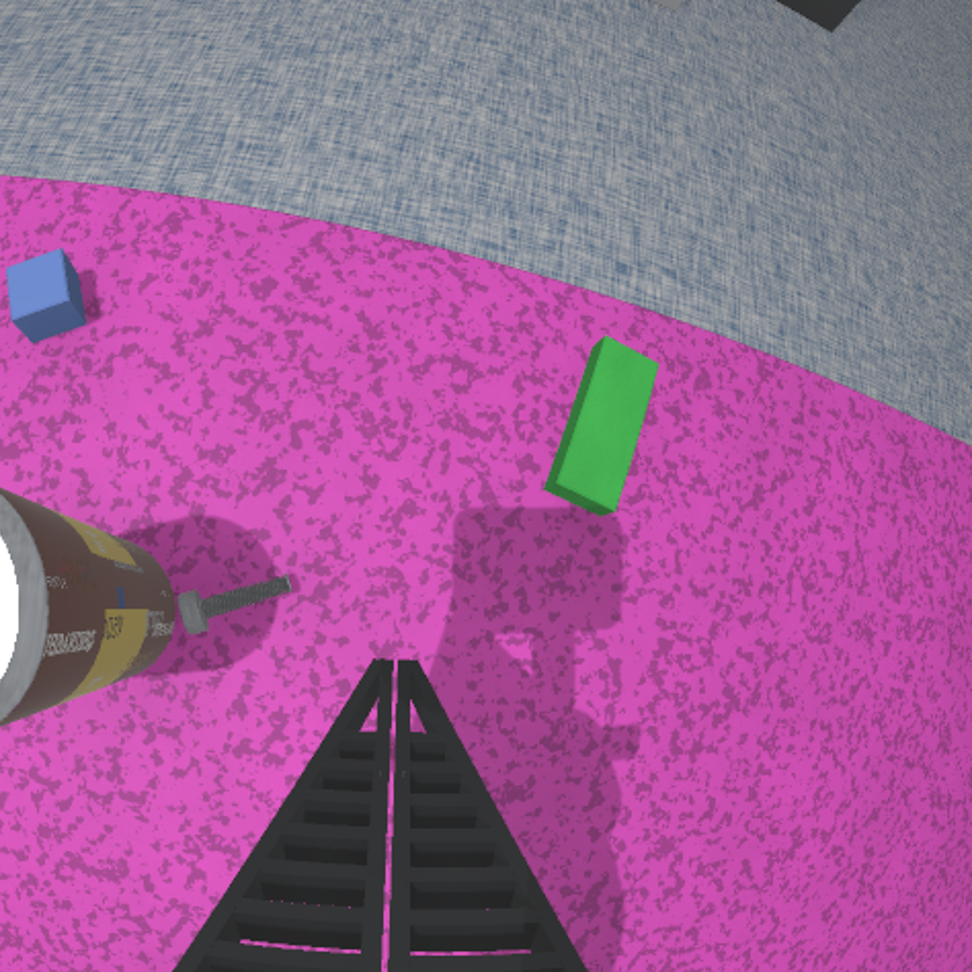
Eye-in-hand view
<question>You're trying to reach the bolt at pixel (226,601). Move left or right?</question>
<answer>left</answer>
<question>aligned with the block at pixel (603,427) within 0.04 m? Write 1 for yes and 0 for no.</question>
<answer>0</answer>
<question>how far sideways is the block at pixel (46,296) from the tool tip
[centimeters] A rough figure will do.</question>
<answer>left 14 cm</answer>
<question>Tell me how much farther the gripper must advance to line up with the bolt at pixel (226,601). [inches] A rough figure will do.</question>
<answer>4 in</answer>
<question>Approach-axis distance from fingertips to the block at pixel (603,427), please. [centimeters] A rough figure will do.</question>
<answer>15 cm</answer>
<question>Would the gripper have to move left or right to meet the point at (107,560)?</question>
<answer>left</answer>
